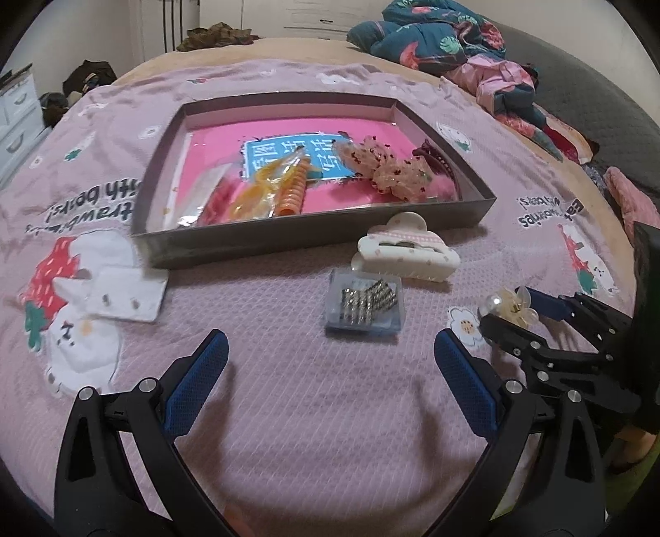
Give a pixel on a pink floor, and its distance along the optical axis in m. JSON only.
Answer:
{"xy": [330, 194], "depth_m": 0.215}

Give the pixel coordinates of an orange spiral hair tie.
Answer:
(291, 193)

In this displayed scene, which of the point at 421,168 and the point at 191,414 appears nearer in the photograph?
the point at 191,414

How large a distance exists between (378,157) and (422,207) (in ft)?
0.23

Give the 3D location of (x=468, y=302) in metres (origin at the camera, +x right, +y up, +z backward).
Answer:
(0.106, -0.030, -0.171)

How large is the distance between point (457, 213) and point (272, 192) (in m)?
0.15

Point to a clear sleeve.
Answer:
(123, 298)

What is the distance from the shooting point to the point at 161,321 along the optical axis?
0.13 m

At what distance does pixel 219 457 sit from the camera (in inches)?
3.53

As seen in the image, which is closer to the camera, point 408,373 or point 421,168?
point 408,373

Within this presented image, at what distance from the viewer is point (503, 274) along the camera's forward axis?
0.623 ft

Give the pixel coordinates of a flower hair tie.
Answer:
[512,305]

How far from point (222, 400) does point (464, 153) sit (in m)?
0.39

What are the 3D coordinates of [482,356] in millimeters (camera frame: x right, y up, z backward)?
(105, -64, -143)

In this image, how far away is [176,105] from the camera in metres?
0.29

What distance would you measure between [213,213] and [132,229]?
6.3 centimetres

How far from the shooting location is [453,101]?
1.595 feet

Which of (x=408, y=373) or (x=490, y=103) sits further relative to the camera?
(x=490, y=103)

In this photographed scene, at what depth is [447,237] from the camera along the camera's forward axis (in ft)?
0.69

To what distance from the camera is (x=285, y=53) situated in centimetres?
66.5

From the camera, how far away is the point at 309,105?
0.954 feet
